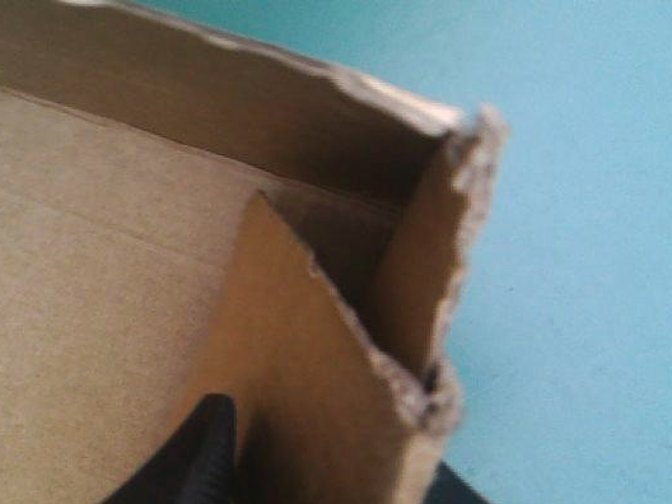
1. Determine the axial distance between the fingertips and the box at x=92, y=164. Report lengths in inches.
Around 3.9 inches.
2. What is the vertical displacement of the box from the gripper axis in the tool frame? Report lengths in inches.
1.4 inches up.
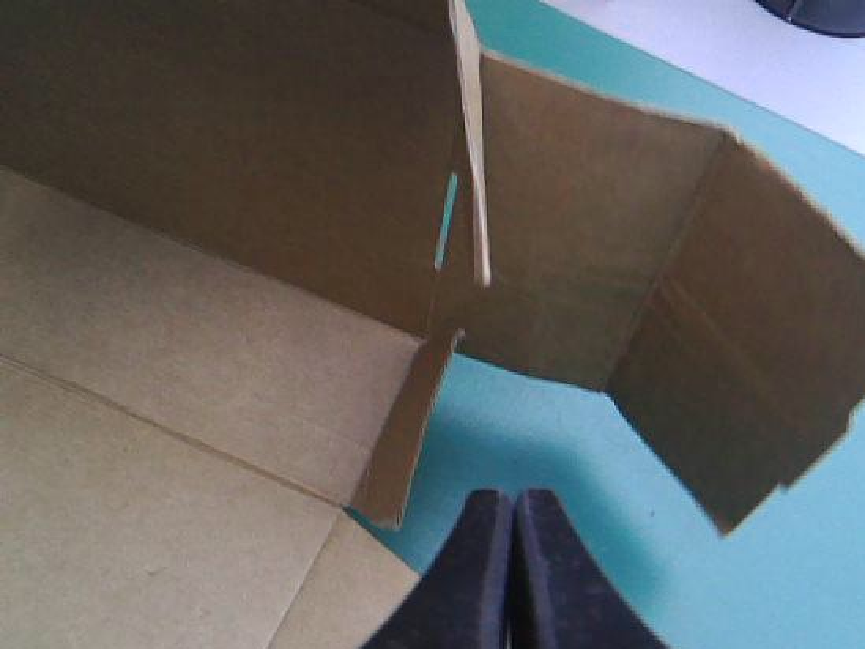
3. Determine the axial distance between the fingertips and the box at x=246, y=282. Report lengths in inches.
Around 13.7 inches.
